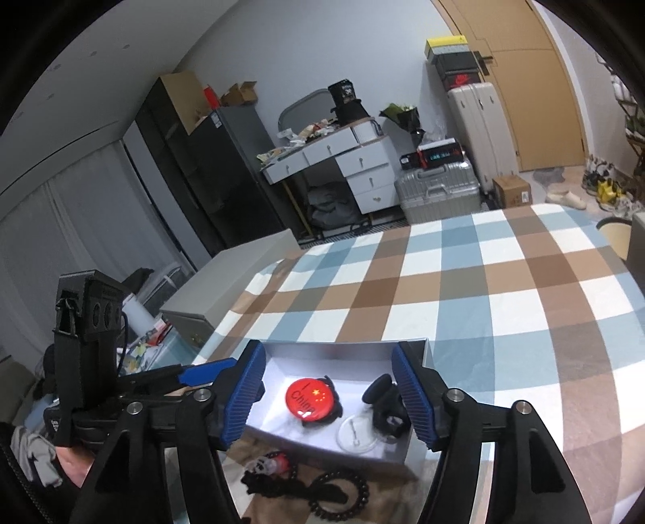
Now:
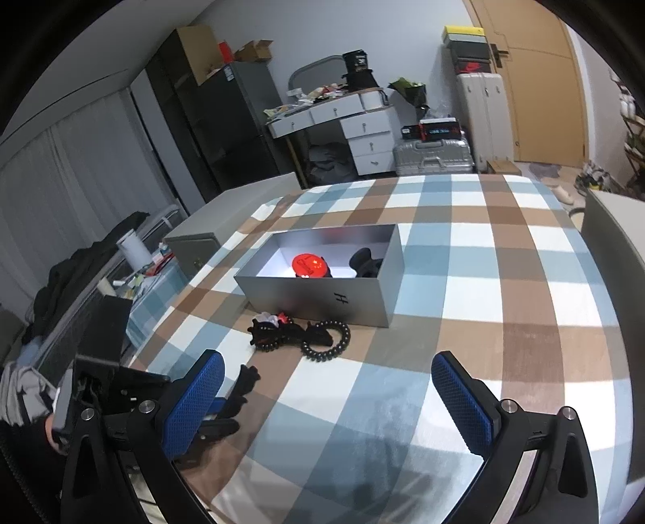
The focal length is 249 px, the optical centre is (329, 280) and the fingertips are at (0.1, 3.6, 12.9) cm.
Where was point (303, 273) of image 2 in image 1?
[301, 410]
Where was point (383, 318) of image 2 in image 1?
[410, 477]
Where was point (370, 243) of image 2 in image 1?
[389, 360]
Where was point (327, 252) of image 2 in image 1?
[334, 369]
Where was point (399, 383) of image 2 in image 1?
out of view
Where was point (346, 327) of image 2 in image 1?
[363, 484]
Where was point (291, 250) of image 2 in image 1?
[288, 363]
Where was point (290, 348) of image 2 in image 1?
[295, 498]
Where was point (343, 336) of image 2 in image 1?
[360, 494]
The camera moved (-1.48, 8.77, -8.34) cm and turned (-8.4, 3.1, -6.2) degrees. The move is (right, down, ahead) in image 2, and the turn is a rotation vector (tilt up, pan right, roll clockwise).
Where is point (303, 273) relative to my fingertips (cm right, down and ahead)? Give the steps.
Same point in image 1: (301, 410)
Lens distortion: too large to triangulate
Depth: about 28.4 cm
Right of the camera = (x - centre x) * depth / focal length = (303 - 329) * 28.4 / 249 = -3.0 cm
Down from the camera = (y - centre y) * depth / focal length = (273 - 280) * 28.4 / 249 = -0.8 cm
From the fingertips = (right, down, depth) - fingertips = (-3.0, -0.8, 28.4) - (0.1, 3.6, 12.9) = (-3.1, -4.4, 15.5) cm
If I closed now, would that point be between the fingertips? no
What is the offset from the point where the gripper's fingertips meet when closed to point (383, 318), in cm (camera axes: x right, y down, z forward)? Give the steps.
Same point in image 1: (410, 477)
Lens distortion: too large to triangulate
Depth: about 23.3 cm
Right of the camera: about 5.2 cm
Down from the camera: about 3.7 cm
From the fingertips = (right, down, depth) - fingertips = (5.2, 3.7, 23.3) - (0.1, 3.6, 12.9) = (5.1, 0.1, 10.4) cm
If I closed now, would that point be between the fingertips? no
